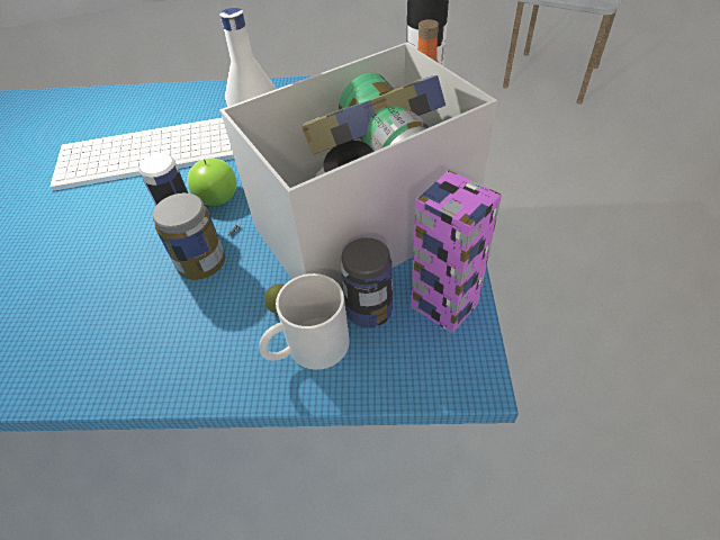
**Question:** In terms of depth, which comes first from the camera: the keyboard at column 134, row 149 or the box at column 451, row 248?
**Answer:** box

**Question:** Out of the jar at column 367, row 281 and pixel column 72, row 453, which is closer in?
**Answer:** jar at column 367, row 281

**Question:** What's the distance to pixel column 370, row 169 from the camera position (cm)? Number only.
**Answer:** 58.9

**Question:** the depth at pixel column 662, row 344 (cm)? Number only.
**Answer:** 160.0

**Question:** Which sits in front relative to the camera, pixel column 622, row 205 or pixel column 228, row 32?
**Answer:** pixel column 228, row 32

